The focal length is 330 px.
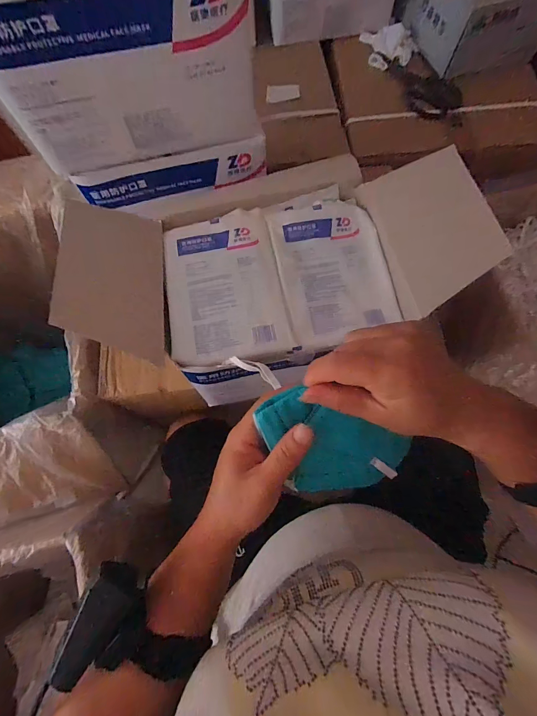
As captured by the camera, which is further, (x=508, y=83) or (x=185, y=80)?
(x=508, y=83)

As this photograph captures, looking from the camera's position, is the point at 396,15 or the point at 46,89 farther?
the point at 396,15

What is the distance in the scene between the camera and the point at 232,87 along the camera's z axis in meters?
0.363

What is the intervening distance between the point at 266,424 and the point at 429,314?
215mm

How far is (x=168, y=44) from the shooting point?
1.022 ft

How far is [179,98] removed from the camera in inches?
14.01

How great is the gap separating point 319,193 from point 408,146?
0.477 metres

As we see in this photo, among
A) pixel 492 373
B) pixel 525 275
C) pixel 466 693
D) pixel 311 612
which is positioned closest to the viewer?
pixel 466 693

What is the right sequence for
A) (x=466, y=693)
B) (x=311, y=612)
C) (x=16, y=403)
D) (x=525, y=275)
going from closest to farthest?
(x=466, y=693)
(x=311, y=612)
(x=525, y=275)
(x=16, y=403)

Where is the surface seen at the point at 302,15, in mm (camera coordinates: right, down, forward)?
(73, -738, 712)

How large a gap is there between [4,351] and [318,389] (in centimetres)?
103.5

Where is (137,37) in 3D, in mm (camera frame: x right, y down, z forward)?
(-120, -292, 302)

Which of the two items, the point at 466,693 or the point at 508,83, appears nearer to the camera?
the point at 466,693

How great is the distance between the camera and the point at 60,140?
0.368 metres

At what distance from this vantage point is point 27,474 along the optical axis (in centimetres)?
52.7

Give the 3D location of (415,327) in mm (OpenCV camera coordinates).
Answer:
(98, -21, 221)

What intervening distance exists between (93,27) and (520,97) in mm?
840

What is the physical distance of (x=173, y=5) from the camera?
287mm

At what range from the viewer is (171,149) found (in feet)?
1.345

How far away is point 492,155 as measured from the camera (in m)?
0.668

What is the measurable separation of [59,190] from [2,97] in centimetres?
30.6

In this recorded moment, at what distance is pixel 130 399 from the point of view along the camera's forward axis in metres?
0.518

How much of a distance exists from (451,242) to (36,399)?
112.8 cm
